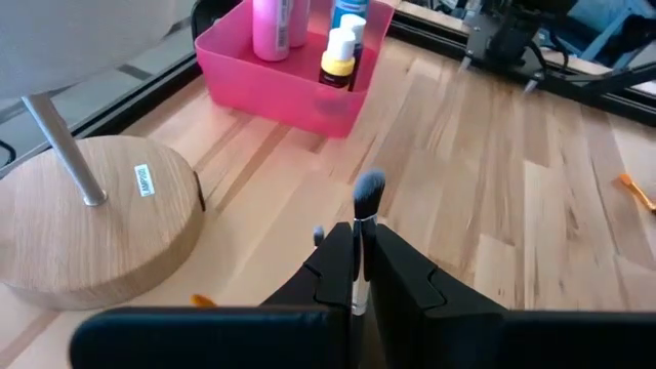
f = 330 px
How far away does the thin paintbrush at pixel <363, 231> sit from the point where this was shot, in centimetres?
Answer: 10 cm
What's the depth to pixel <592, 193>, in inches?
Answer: 15 in
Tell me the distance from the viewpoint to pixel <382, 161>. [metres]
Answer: 0.36 m
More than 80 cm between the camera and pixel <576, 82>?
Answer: nope
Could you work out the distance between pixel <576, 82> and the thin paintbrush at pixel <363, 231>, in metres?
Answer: 0.59 m
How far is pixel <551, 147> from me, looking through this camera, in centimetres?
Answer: 44 cm
